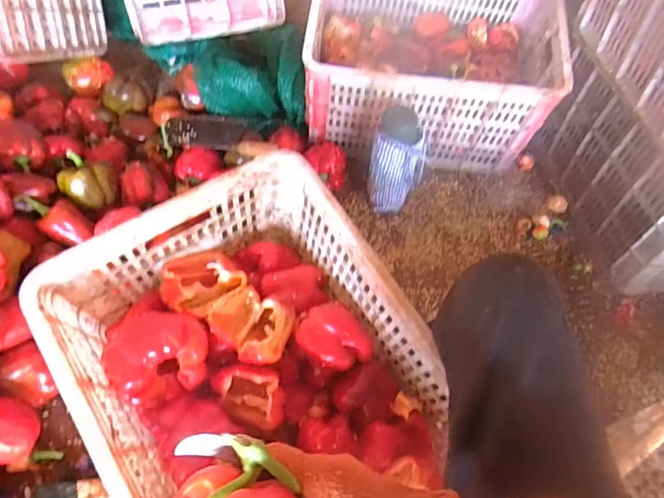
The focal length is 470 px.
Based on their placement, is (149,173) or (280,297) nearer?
(280,297)

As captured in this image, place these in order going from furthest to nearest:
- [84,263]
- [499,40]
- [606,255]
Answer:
1. [499,40]
2. [606,255]
3. [84,263]

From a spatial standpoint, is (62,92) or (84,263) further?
(62,92)

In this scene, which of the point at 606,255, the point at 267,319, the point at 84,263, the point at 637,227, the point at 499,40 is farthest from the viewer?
the point at 499,40

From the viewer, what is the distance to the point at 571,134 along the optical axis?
1018mm

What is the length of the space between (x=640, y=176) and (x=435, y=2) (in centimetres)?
60.2

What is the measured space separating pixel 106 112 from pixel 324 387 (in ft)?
2.777

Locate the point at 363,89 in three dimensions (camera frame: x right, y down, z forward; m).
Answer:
(0.062, -0.313, 0.924)

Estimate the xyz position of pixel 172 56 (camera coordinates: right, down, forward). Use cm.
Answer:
(-38.2, -46.3, 115.1)

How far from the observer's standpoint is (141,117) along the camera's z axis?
112.5 centimetres

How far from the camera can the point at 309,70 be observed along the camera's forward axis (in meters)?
0.888

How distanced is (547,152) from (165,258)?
89.6cm

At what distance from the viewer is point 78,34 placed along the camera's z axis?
1.036 meters

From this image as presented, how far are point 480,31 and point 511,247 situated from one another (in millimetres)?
507

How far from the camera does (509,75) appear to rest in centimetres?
105.3

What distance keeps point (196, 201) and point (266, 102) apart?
0.535 m

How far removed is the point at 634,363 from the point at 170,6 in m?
1.110

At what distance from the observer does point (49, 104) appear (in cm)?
106.4

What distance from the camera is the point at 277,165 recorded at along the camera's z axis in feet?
2.015

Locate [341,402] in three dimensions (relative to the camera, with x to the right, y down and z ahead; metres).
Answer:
(0.014, 0.210, 0.646)

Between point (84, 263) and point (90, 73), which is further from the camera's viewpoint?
point (90, 73)

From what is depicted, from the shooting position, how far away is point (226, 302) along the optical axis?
2.108 ft

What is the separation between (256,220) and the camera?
72.6cm
